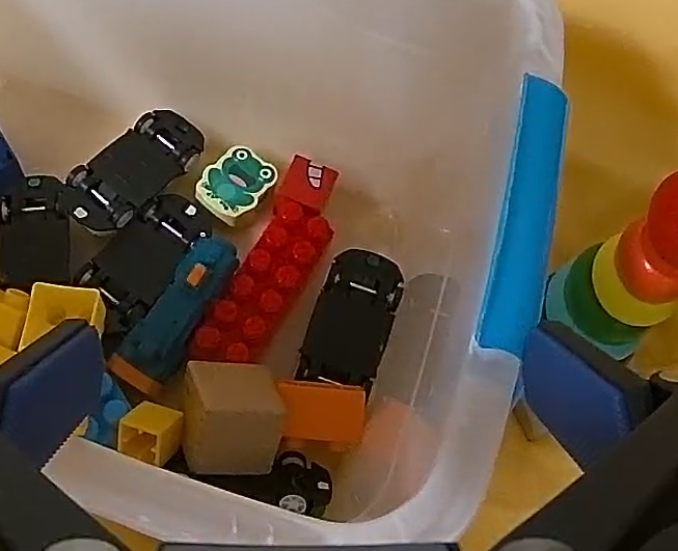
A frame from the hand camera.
Q1. Do you have the frog eraser in sight?
A1. yep

Q2. Checking: how far is the spot at pixel <112, 323> from my camera right now? Tell me briefly.
A2. It's about 0.268m away.

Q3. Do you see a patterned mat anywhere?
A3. nope

